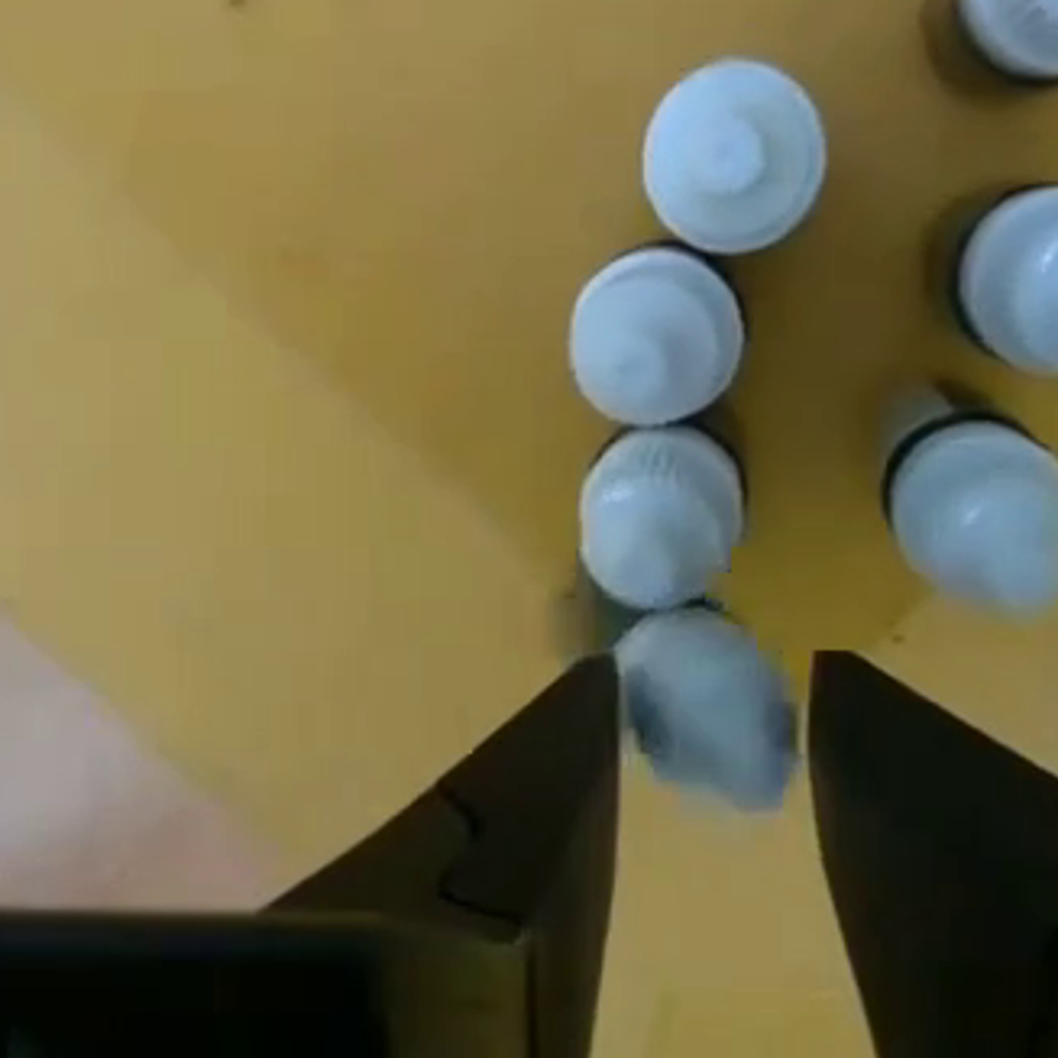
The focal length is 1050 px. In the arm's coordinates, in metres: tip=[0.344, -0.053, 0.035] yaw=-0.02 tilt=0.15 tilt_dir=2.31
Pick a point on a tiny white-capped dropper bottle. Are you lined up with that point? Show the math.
Tiny white-capped dropper bottle: at (697, 703)
Going straight down, the gripper lands at: (681, 700)
Error right in the picture: about 0.002 m
Error up in the picture: about 0.000 m
Picture right, in the arm's axes = (cos(yaw), sin(yaw)) = (cos(-0.02), sin(-0.02)) = (1.000, -0.020)
Picture up, in the arm's axes = (-sin(yaw), cos(yaw)) = (0.020, 1.000)
Move = error right * picture right + error up * picture up = 0.002 * (1.000, -0.020) + 0.000 * (0.020, 1.000) = (0.002, 0.000) m
Target = tip + move = (0.344, -0.053) + (0.002, 0.000) = (0.346, -0.053) m
Length of the move = sqrt(0.002^2 + 0.000^2) = 0.002 m
Lined up (within 0.02 m)? 0.002 < 0.02, so yes
